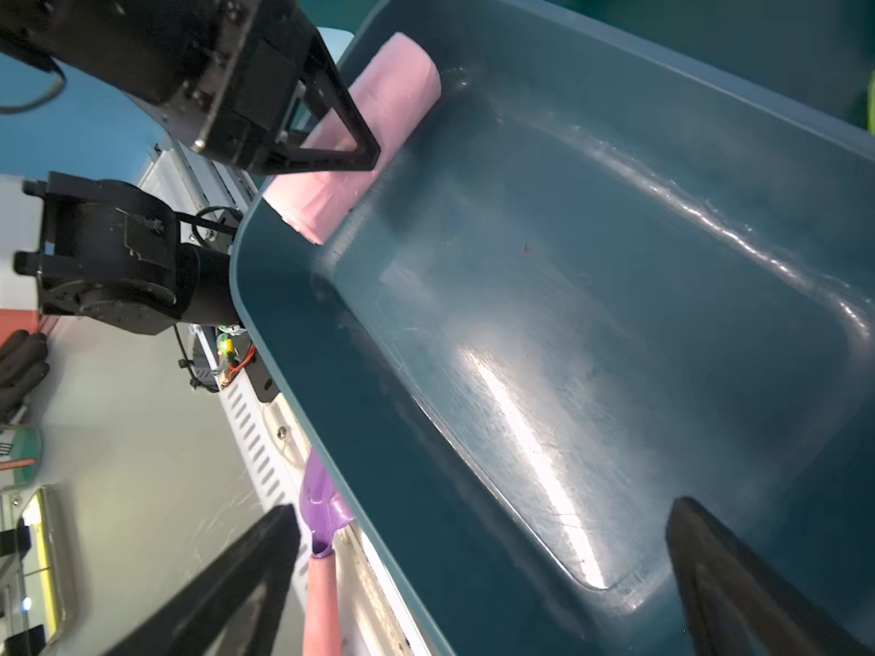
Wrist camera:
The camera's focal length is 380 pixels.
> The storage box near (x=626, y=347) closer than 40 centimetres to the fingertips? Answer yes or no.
yes
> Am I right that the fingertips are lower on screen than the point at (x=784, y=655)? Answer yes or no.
no
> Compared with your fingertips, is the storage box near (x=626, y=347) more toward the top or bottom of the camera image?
top
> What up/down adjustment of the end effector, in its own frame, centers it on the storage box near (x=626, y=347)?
down 2.3 centimetres
